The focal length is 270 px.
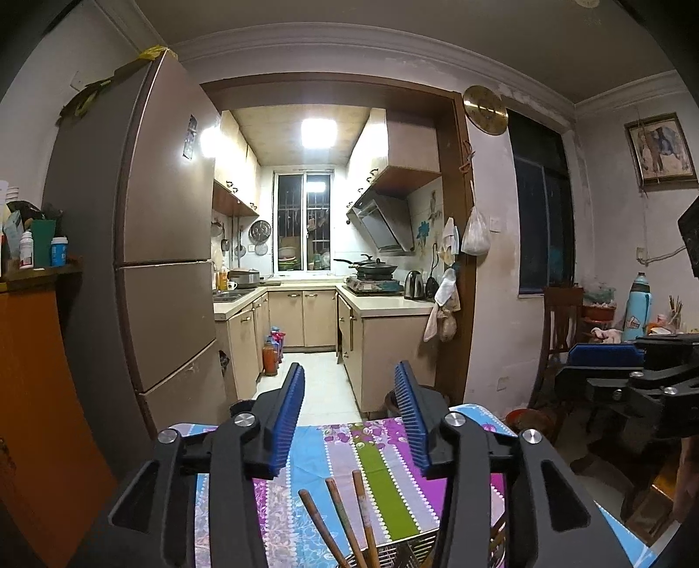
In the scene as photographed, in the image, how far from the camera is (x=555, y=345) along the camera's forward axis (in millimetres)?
1471

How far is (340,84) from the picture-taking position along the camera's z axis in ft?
3.692

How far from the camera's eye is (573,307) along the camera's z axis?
1440 mm

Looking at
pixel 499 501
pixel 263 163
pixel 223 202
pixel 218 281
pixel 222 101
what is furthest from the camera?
pixel 263 163

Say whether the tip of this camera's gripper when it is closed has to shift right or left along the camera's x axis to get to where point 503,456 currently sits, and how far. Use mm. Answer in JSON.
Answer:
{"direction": "right", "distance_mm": 47}

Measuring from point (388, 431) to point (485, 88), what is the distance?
1.900m

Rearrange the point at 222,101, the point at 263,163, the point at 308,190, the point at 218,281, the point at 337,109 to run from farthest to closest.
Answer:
the point at 308,190
the point at 263,163
the point at 218,281
the point at 337,109
the point at 222,101

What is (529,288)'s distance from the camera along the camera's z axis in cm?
149.7

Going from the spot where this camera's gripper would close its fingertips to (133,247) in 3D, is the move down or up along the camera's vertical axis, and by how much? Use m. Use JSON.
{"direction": "up", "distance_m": 0.165}

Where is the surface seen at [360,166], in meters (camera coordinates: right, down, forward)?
(0.115, -1.210, 2.280)

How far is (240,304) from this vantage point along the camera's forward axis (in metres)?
1.835

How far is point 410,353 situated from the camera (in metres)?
1.655

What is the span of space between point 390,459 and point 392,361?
4.024 ft

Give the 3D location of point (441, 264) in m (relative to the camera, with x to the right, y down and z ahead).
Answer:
(0.610, -0.216, 1.673)

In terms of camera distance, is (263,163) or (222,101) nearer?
(222,101)

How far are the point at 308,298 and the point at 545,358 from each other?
2.393m

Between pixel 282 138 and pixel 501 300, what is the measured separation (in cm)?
245.9

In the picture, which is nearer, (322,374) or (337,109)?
(337,109)

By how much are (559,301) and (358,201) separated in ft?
6.491

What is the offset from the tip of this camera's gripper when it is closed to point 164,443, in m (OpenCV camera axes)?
(-0.058, 0.011, -0.070)

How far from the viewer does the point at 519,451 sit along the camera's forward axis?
59 mm

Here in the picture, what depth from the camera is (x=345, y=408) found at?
190.6 centimetres

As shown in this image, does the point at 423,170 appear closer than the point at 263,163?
Yes

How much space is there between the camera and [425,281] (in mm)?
1944

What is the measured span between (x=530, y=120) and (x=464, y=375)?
1.978m

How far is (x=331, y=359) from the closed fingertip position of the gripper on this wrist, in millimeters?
2828

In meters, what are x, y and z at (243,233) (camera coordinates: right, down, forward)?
(-1.320, -0.801, 3.161)
